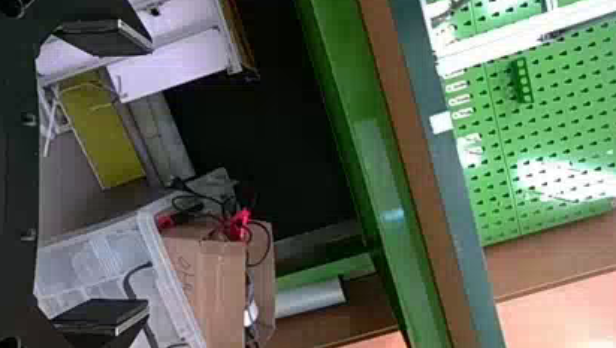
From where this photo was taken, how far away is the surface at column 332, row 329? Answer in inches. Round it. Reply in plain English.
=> The estimated depth of the surface at column 332, row 329 from the camera is 42 in.
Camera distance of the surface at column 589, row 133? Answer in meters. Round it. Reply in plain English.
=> The camera is separated from the surface at column 589, row 133 by 1.18 m.
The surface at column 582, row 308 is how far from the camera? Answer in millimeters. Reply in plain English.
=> The camera is separated from the surface at column 582, row 308 by 959 mm.
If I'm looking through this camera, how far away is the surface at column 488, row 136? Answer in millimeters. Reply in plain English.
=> The surface at column 488, row 136 appears at a camera distance of 1189 mm.
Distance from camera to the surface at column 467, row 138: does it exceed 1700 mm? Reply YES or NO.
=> NO
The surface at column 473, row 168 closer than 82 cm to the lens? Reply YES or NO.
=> NO
